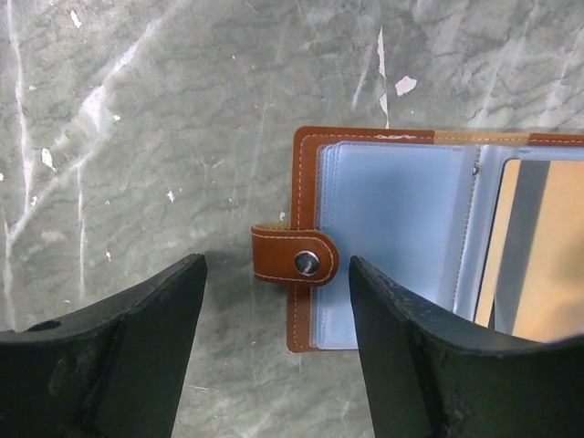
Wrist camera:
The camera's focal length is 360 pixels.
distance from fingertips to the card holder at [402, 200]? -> 2.1 inches
